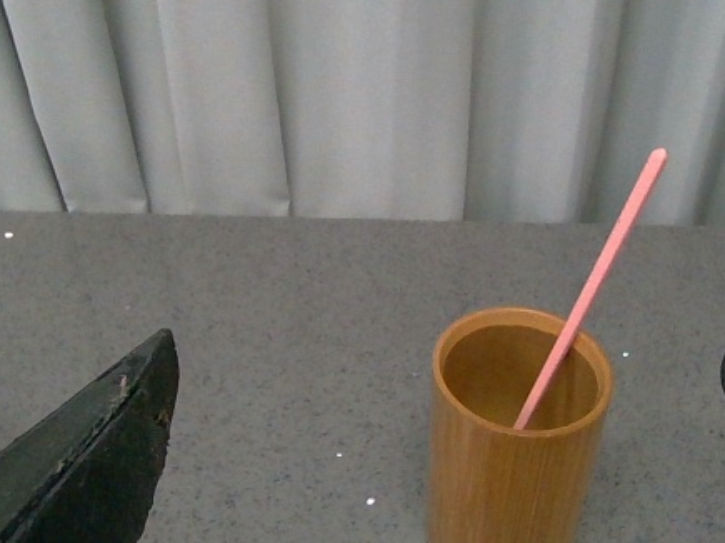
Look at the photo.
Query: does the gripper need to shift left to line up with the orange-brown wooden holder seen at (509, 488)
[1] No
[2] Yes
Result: [1] No
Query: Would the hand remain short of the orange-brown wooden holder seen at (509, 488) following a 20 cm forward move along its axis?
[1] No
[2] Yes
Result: [1] No
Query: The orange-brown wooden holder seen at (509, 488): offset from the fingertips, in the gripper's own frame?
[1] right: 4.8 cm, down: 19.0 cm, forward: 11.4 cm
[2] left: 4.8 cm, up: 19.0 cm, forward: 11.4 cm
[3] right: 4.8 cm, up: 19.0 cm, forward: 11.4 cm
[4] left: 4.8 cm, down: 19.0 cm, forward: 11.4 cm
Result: [1] right: 4.8 cm, down: 19.0 cm, forward: 11.4 cm
